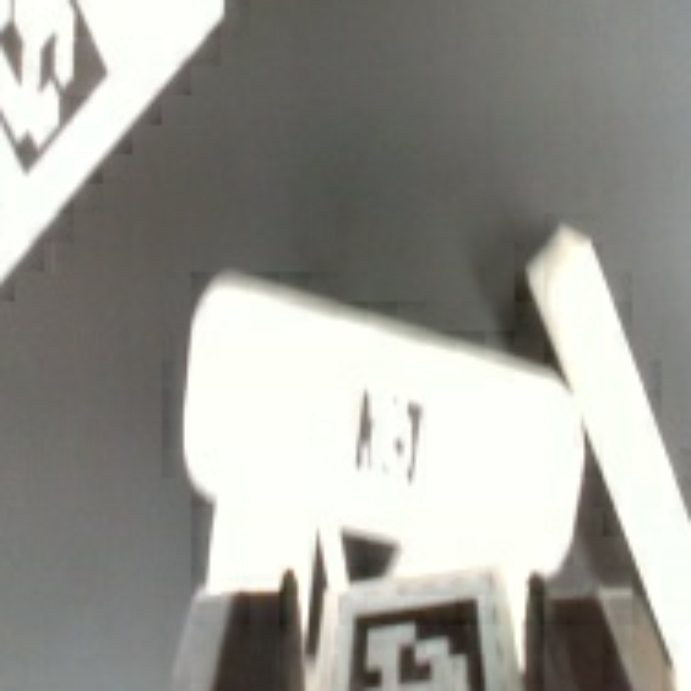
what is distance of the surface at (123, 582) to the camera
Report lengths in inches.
About 11.1 inches
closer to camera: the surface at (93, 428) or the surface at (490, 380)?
The surface at (490, 380)
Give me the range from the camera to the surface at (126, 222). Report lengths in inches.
About 10.2 inches
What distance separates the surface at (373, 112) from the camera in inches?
About 10.1 inches
